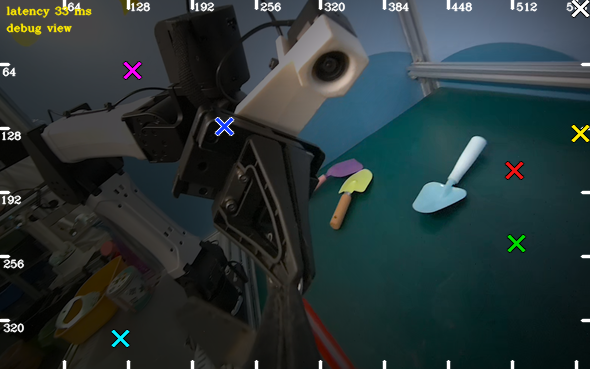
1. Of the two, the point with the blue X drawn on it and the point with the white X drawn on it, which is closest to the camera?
The point with the blue X drawn on it.
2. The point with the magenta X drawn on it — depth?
Approximately 597 millimeters.
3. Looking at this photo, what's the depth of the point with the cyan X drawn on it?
Approximately 667 millimeters.
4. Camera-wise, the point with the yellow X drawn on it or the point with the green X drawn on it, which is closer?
The point with the green X drawn on it.
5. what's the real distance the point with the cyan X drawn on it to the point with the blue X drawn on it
Approximately 758 millimeters.
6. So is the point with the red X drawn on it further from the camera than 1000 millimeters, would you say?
No.
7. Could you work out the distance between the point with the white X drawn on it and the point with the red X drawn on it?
Approximately 274 millimeters.
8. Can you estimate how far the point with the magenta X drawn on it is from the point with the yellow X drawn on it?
Approximately 930 millimeters.
